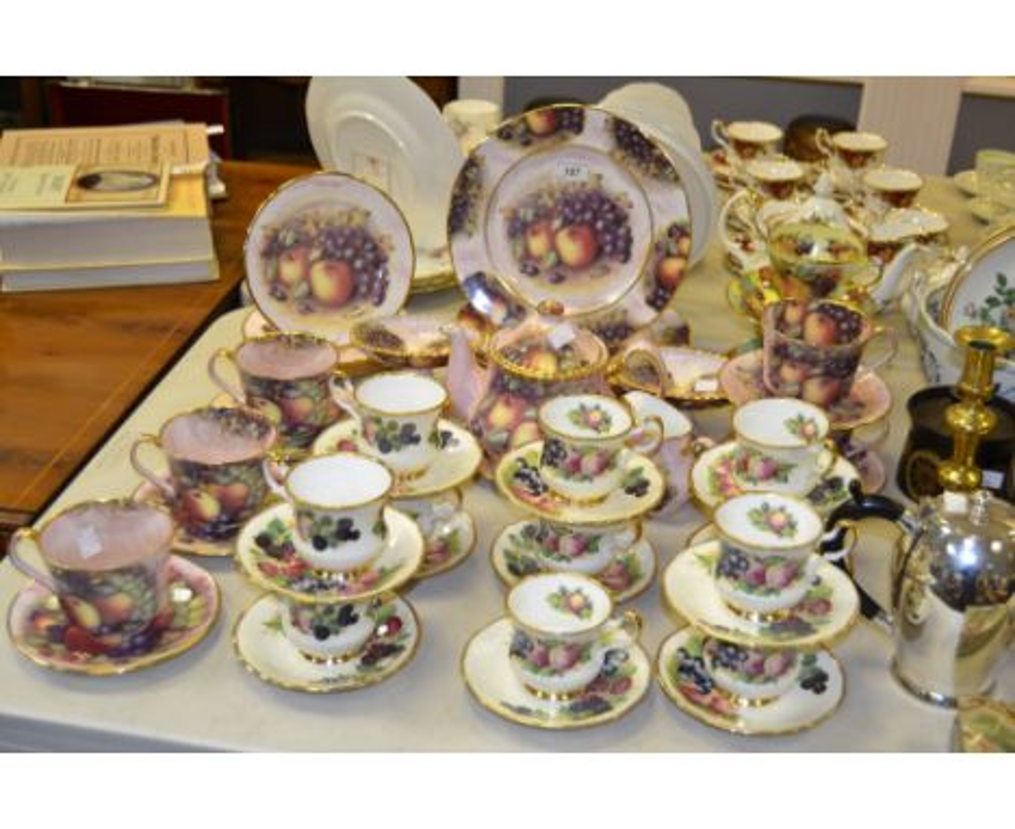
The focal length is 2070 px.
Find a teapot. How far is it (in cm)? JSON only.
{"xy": [521, 378], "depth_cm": 167.8}
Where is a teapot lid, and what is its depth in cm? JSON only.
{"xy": [549, 348], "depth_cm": 171.2}
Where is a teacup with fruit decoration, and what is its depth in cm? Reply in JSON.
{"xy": [105, 571], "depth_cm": 150.4}
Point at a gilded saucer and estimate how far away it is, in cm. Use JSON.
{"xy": [139, 654], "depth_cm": 152.5}
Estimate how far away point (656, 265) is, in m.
1.888
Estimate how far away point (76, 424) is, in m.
1.787
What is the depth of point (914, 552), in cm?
150.2
